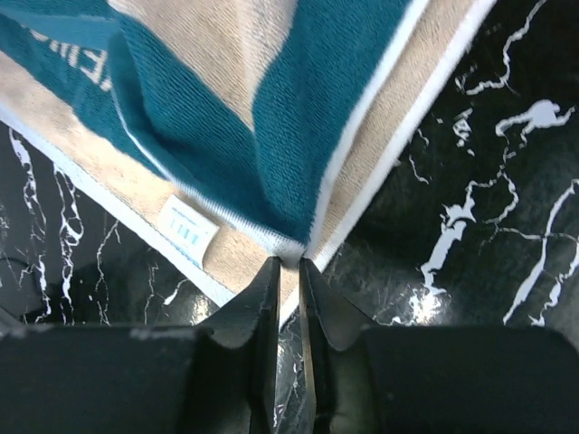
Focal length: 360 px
The small white label at [192, 231] closer than pixel [448, 86]?
A. No
B. Yes
Answer: A
What's the range from the camera to pixel [545, 86]?
A. 5 inches
B. 10 inches
Answer: A
Quick check: how far is pixel [550, 23] from the small white label at [192, 231]?
A. 7 inches
B. 4 inches
Answer: A
Which is nearer in depth, pixel [106, 117] or pixel [475, 148]?
A. pixel [106, 117]
B. pixel [475, 148]
Answer: B
